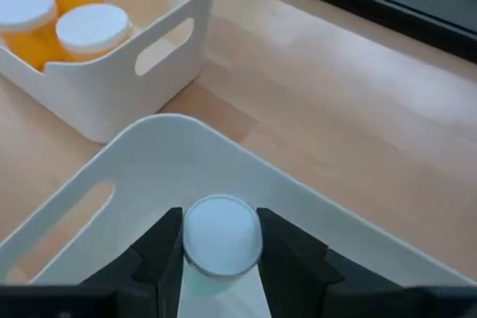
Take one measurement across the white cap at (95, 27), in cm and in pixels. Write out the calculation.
Real size ≈ 4.4 cm
Edges: (58, 37), (128, 19)
Size in the image = √((128 − 58)² + (37 − 19)²) = 72 px
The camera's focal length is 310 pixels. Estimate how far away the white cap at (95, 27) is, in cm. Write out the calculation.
Depth = focal length × real size / size in the image = 310 × 4.4 / 72 = 18.9 cm
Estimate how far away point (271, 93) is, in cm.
26.2
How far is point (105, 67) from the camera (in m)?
0.17
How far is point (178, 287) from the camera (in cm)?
8.5
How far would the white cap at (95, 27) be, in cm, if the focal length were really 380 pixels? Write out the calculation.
Depth = focal length × real size / size in the image = 380 × 4.4 / 72 = 23.2 cm
